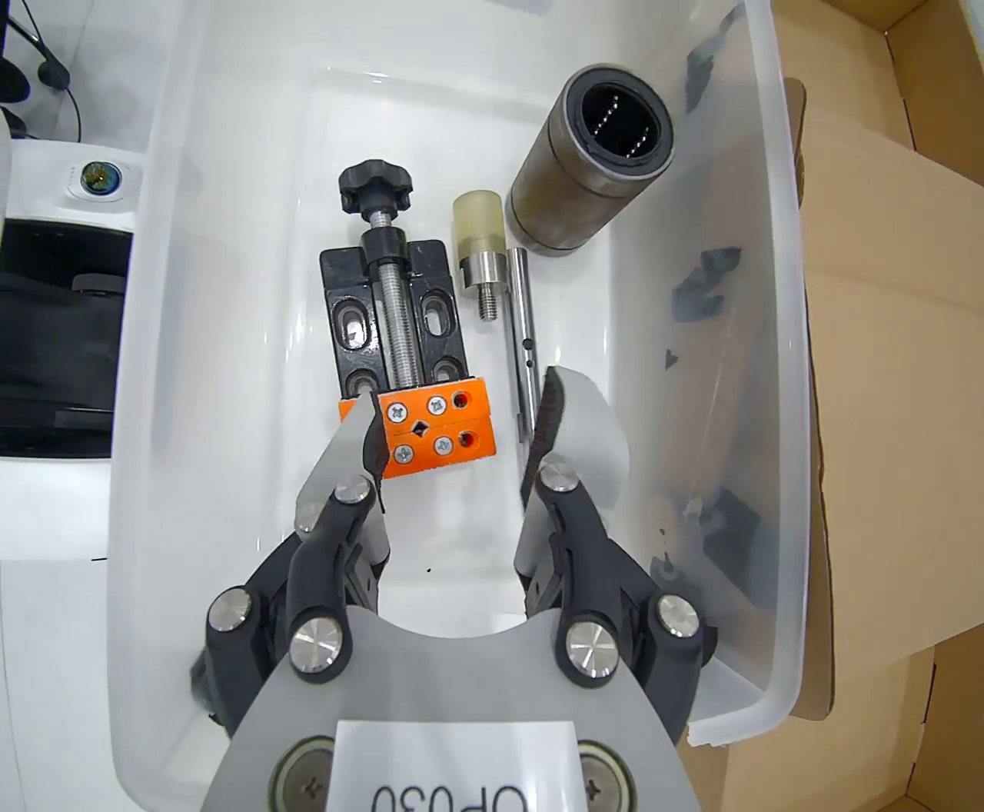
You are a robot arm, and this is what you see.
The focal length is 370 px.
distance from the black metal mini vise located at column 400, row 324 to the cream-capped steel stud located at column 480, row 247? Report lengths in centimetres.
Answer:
5.9 centimetres
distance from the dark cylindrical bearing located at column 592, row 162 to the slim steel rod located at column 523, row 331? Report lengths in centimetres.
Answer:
8.1 centimetres
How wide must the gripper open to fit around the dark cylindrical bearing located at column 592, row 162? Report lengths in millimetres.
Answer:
48 millimetres
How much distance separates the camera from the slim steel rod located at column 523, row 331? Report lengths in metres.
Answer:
0.191 metres
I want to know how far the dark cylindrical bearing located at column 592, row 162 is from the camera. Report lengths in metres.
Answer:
0.133 metres
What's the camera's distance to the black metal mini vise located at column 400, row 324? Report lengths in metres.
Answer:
0.156 metres
